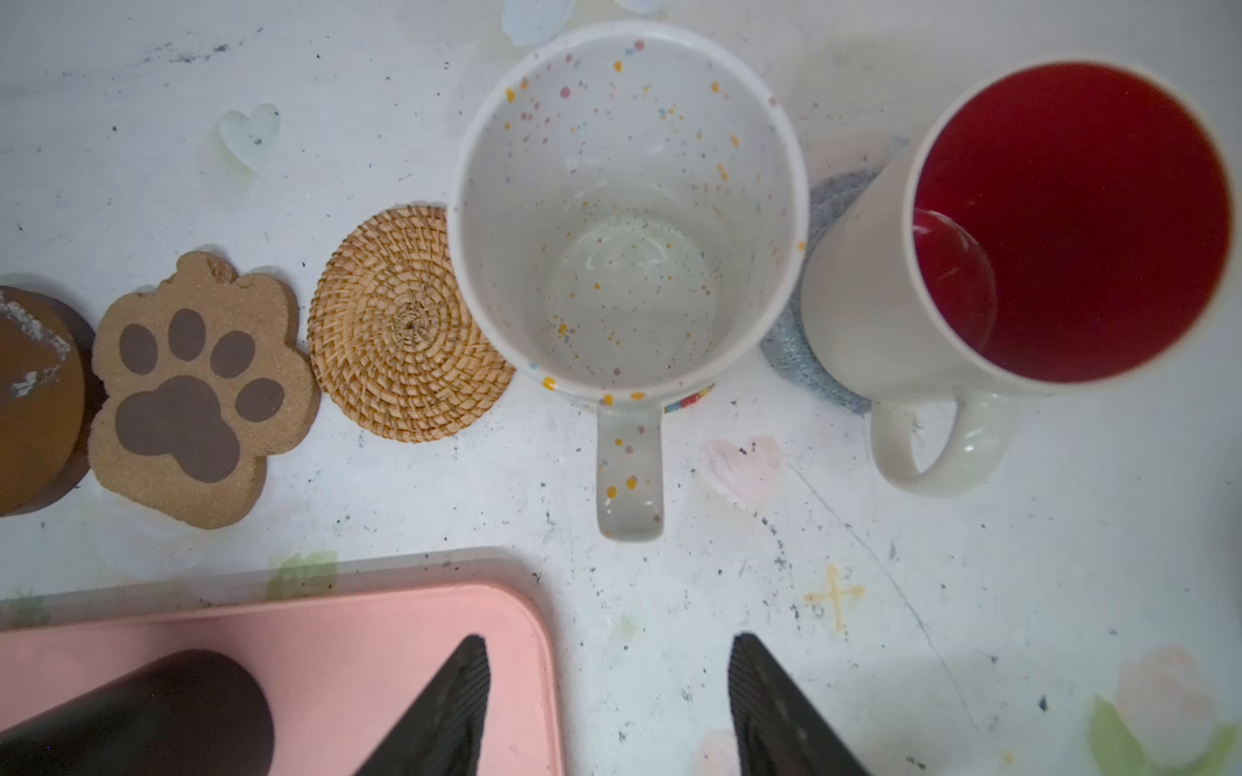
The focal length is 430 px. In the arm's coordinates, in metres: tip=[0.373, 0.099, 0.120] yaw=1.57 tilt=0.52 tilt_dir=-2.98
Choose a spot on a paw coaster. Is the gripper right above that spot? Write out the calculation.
Paw coaster: at (200, 367)
Going straight down, the gripper lands at: (626, 538)
Gap right in the image ≈ -0.208 m
Gap up in the image ≈ 0.077 m
Image right, in the arm's axes = (cos(yaw), sin(yaw)) = (cos(1.57), sin(1.57)) = (0.001, 1.000)
Image up, in the arm's axes = (-sin(yaw), cos(yaw)) = (-1.000, 0.001)
Move = gap right · image right + gap up · image up = -0.208 · (0.001, 1.000) + 0.077 · (-1.000, 0.001) = (-0.077, -0.208) m
Target = tip + move = (0.373, 0.099) + (-0.077, -0.208) = (0.296, -0.109) m
Distance to move = √((-0.077)² + (-0.208)²) = 0.222 m
Lined up (within 0.02 m)? 0.222 ≥ 0.02, so no
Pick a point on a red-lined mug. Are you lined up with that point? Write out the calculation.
Red-lined mug: at (1024, 262)
Going straight down, the gripper lands at: (626, 538)
Gap right in the image ≈ 0.154 m
Gap up in the image ≈ 0.105 m
Image right, in the arm's axes = (cos(yaw), sin(yaw)) = (cos(1.57), sin(1.57)) = (0.001, 1.000)
Image up, in the arm's axes = (-sin(yaw), cos(yaw)) = (-1.000, 0.001)
Move = gap right · image right + gap up · image up = 0.154 · (0.001, 1.000) + 0.105 · (-1.000, 0.001) = (-0.105, 0.154) m
Target = tip + move = (0.373, 0.099) + (-0.105, 0.154) = (0.268, 0.253) m
Distance to move = √((-0.105)² + 0.154²) = 0.186 m
Lined up (within 0.02 m)? 0.186 ≥ 0.02, so no
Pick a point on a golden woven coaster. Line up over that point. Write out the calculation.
Golden woven coaster: at (411, 370)
Going straight down, the gripper lands at: (626, 538)
Gap right in the image ≈ -0.102 m
Gap up in the image ≈ 0.074 m
Image right, in the arm's axes = (cos(yaw), sin(yaw)) = (cos(1.57), sin(1.57)) = (0.001, 1.000)
Image up, in the arm's axes = (-sin(yaw), cos(yaw)) = (-1.000, 0.001)
Move = gap right · image right + gap up · image up = -0.102 · (0.001, 1.000) + 0.074 · (-1.000, 0.001) = (-0.074, -0.102) m
Target = tip + move = (0.373, 0.099) + (-0.074, -0.102) = (0.299, -0.003) m
Distance to move = √((-0.074)² + (-0.102)²) = 0.126 m
Lined up to begin with (within 0.02 m)? 0.126 ≥ 0.02, so no
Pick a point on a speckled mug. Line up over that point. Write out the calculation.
Speckled mug: at (627, 216)
Going straight down, the gripper lands at: (626, 538)
Gap right in the image ≈ 0.003 m
Gap up in the image ≈ 0.136 m
Image right, in the arm's axes = (cos(yaw), sin(yaw)) = (cos(1.57), sin(1.57)) = (0.001, 1.000)
Image up, in the arm's axes = (-sin(yaw), cos(yaw)) = (-1.000, 0.001)
Move = gap right · image right + gap up · image up = 0.003 · (0.001, 1.000) + 0.136 · (-1.000, 0.001) = (-0.136, 0.003) m
Target = tip + move = (0.373, 0.099) + (-0.136, 0.003) = (0.237, 0.102) m
Distance to move = √((-0.136)² + 0.003²) = 0.136 m
Lined up to begin with (within 0.02 m)? 0.136 ≥ 0.02, so no
